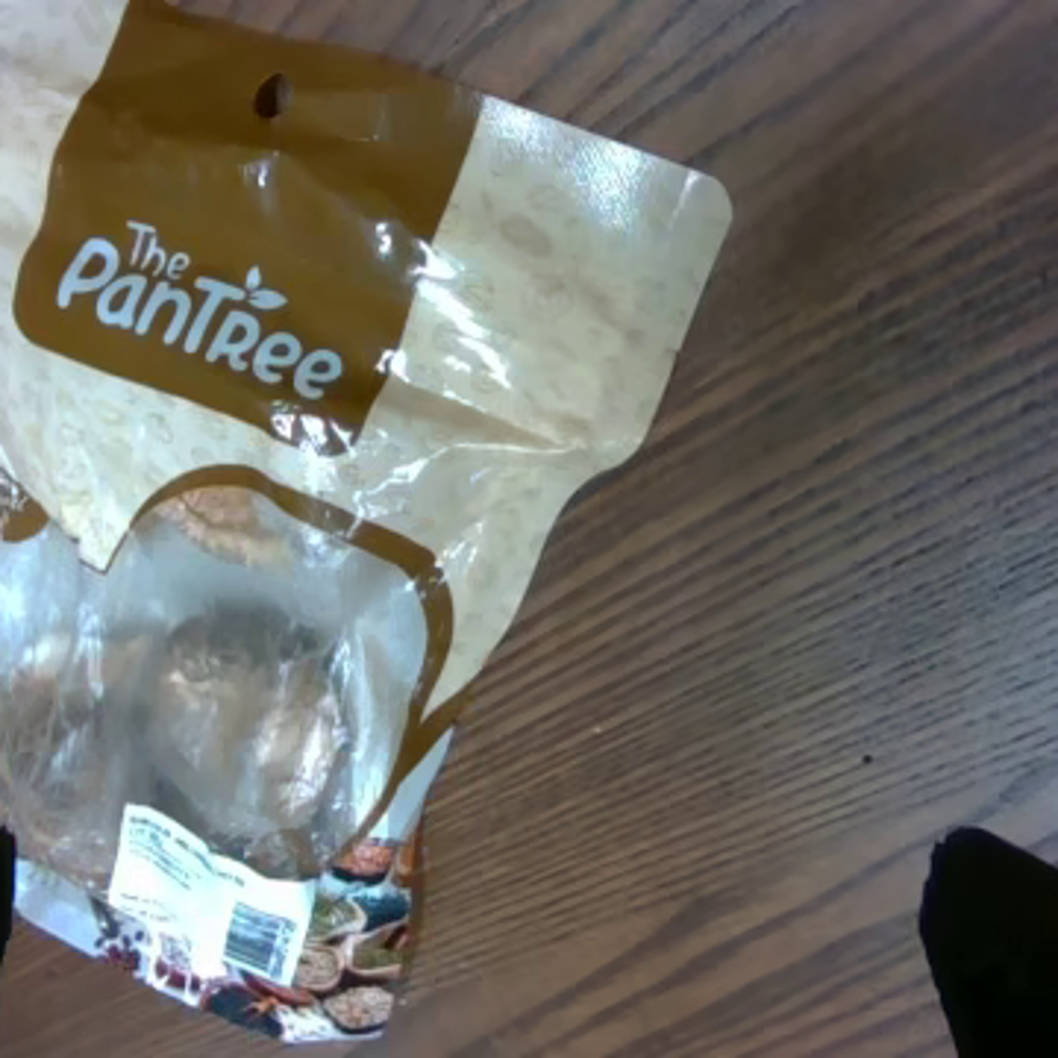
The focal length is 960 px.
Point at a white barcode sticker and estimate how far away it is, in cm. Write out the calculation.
Position in the image: (236, 915)
Endpoints: (117, 864), (298, 948)
Size in pixels = sqrt((298 - 117)^2 + (948 - 864)^2) = 200 px
Real size: about 4.7 cm
Distance from the camera = focal length * real size / size in pixels = 960 * 4.7 / 200 = 22.6 cm
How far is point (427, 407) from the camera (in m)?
0.165
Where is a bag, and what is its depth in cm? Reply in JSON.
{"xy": [301, 289], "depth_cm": 16.1}
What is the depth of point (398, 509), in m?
0.174
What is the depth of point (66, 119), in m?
0.167
